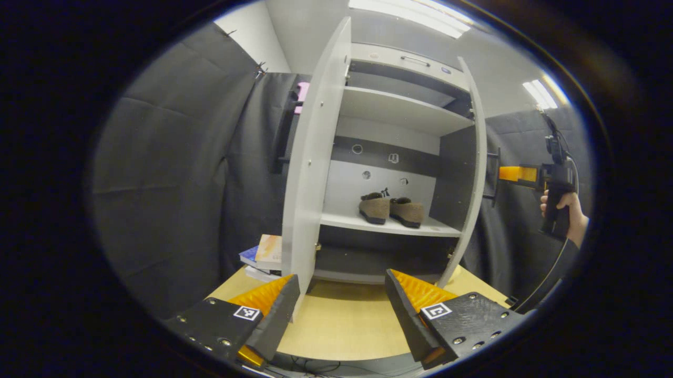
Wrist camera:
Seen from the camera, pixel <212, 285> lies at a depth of 27.2 inches.
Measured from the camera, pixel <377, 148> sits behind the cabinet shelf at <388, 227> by 8.6 inches.
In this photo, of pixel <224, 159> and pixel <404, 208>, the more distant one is pixel <224, 159>.
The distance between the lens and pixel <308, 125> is 7.8 inches.
